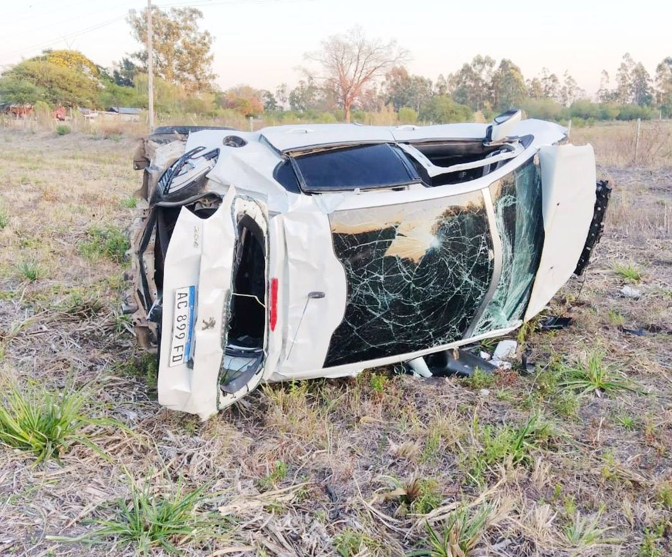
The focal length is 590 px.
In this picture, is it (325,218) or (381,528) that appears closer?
(381,528)

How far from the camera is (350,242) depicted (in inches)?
122

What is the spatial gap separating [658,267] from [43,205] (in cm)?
782

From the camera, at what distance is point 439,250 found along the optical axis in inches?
131

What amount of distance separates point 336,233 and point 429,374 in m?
1.27

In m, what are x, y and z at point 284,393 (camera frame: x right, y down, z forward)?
(-0.29, 0.65, 3.33)

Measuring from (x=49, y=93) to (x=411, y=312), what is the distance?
4718 cm

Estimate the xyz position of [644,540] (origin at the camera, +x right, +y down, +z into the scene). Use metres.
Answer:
(1.30, 1.10, 2.49)

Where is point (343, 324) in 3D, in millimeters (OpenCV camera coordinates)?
(42, 248, 3170)

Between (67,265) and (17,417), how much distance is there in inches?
127

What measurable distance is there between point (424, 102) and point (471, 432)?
40.6 m

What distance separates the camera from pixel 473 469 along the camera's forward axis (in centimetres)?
285

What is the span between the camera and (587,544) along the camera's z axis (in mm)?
2447

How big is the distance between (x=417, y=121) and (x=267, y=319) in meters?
24.6

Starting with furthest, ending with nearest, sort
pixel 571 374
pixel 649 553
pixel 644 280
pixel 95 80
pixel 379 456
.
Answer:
1. pixel 95 80
2. pixel 644 280
3. pixel 571 374
4. pixel 379 456
5. pixel 649 553

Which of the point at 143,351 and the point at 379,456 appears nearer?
the point at 379,456

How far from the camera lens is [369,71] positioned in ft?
114

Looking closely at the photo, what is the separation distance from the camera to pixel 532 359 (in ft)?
13.7

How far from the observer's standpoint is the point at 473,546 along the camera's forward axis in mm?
2375

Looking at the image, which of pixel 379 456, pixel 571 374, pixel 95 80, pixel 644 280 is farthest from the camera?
pixel 95 80

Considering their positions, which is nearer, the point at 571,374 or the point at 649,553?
the point at 649,553

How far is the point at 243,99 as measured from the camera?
1553 inches

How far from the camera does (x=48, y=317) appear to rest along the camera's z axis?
4.33 m
